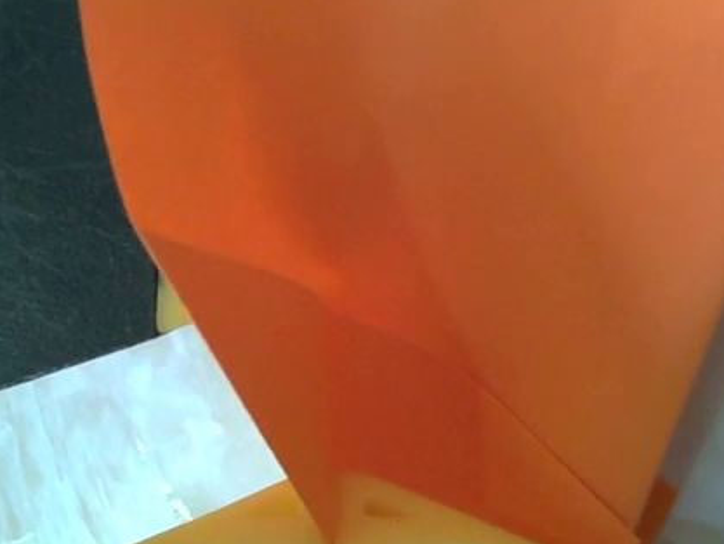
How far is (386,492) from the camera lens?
0.084 metres

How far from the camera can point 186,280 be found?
0.070 metres

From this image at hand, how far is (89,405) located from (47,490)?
0.053 m

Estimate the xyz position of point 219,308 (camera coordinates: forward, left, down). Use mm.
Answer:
(73, 15, 4)

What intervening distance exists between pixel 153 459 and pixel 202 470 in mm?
22

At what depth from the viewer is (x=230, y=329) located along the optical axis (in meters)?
0.074

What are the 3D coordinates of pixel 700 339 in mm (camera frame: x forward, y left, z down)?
(77, -38, 7)

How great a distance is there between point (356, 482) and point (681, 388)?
0.040 metres

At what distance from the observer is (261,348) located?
77 millimetres

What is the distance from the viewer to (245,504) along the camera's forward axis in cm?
8.0

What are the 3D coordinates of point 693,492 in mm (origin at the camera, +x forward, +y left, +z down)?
(79, -37, 25)

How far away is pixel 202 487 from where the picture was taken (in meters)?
0.155

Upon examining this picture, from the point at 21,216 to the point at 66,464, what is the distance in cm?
16.4

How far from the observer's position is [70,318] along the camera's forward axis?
0.074 metres

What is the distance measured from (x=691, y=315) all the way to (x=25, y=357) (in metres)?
0.074

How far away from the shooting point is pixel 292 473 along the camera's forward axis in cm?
7.4

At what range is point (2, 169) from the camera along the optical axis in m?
0.071

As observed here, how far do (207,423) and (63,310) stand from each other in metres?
0.082
